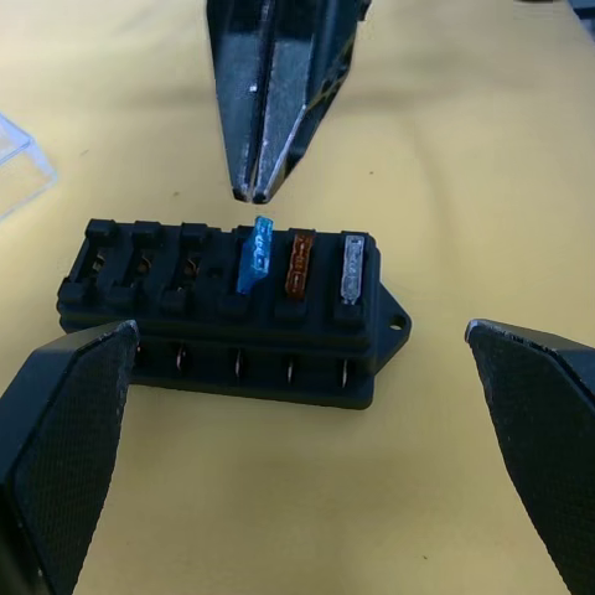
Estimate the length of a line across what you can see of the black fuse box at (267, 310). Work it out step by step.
Actual size ≈ 10.0 cm
Endpoints: (60, 289), (409, 326)
Apparent size = √((409 - 60)² + (326 - 289)²) = 351 px
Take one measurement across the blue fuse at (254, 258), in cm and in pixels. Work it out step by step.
Actual size ≈ 2.0 cm
Endpoints: (250, 290), (261, 217)
Apparent size = √((261 - 250)² + (290 - 217)²) = 74 px
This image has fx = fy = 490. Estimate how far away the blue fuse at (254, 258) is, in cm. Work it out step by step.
Distance = focal length · actual size / apparent size = 490 · 2.0 / 74 = 13.2 cm
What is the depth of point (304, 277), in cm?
12.6
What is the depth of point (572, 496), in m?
0.068
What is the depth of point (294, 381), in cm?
13.1
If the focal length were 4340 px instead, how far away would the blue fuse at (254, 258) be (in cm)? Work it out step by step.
Distance = focal length · actual size / apparent size = 4340 · 2.0 / 74 = 117.3 cm
